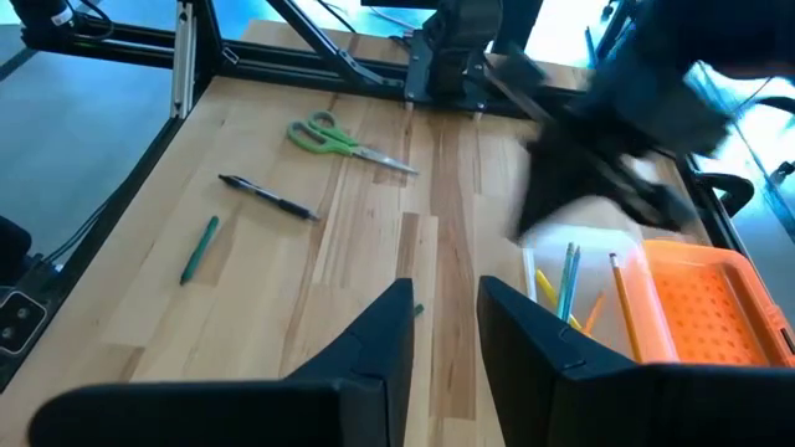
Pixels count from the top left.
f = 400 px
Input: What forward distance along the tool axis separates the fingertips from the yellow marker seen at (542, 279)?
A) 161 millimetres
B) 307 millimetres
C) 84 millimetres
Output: B
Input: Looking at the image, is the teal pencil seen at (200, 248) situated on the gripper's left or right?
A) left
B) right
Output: A
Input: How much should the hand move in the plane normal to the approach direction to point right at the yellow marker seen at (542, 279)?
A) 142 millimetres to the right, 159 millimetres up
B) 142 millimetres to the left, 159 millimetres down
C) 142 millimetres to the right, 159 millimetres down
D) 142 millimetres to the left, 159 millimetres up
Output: C
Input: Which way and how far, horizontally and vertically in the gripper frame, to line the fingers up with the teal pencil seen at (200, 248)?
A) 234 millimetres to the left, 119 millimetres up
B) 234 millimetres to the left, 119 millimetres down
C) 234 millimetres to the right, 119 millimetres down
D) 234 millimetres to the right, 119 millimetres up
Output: B
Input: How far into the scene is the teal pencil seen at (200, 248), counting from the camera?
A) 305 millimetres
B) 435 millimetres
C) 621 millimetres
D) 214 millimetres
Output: B
